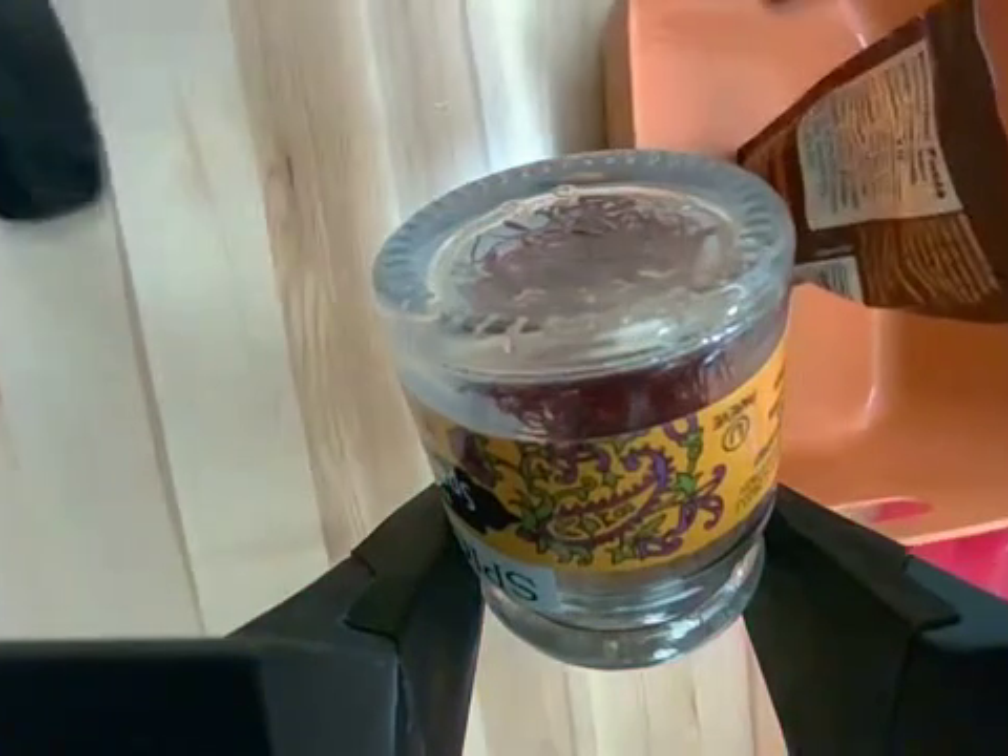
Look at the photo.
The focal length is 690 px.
Q: The jar located at <580, 282>, length end to end?
a: 0.061 m b: 0.093 m
A: a
Q: How much jaw opening does the jar located at <580, 282> require?
a: 0.008 m b: 0.037 m c: 0.017 m
A: b
Q: Which of these is closer to the viewer: the dark brown packet or the jar located at <580, 282>?
a: the jar b: the dark brown packet
A: a
